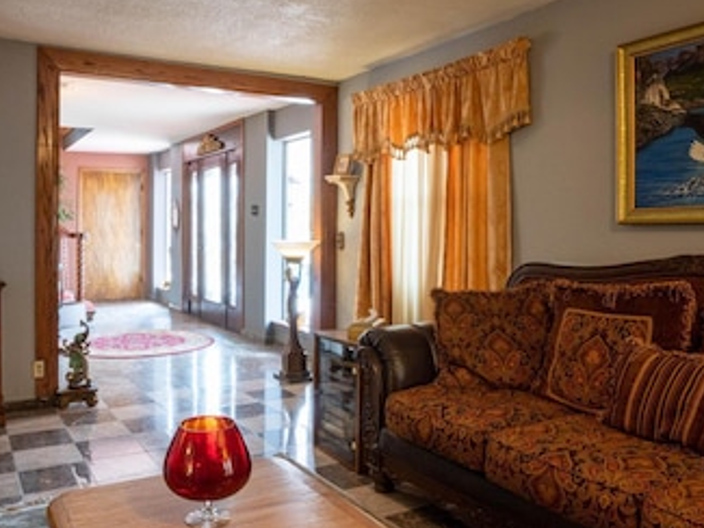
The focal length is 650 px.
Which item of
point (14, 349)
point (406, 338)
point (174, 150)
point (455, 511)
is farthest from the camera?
point (174, 150)

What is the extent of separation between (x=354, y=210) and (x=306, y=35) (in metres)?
1.54

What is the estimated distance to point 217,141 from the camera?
7.68 meters

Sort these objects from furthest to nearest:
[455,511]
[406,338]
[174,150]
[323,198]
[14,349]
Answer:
[174,150] → [323,198] → [14,349] → [406,338] → [455,511]

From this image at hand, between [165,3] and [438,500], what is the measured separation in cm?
284

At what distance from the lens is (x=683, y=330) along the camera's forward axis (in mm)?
2562

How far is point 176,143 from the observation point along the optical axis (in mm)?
9278

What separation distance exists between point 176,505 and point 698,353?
1.90m

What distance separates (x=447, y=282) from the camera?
161 inches

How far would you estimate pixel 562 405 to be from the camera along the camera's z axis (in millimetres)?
2698

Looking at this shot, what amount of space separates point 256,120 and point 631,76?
457 cm

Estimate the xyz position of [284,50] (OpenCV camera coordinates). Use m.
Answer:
(-0.47, -1.47, 4.40)

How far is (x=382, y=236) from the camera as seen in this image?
15.4ft

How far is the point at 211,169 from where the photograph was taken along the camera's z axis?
8.12m

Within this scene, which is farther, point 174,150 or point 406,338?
point 174,150

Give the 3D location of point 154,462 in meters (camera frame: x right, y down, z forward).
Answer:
(-1.04, 1.03, 3.42)

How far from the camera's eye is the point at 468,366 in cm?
302

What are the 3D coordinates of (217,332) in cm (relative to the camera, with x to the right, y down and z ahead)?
(-159, 79, 762)

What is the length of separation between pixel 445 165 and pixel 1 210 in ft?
9.55

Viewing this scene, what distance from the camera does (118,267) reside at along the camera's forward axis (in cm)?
1057

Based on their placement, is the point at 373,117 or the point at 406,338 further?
the point at 373,117

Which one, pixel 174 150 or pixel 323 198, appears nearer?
pixel 323 198

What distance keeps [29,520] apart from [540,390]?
86.9 inches
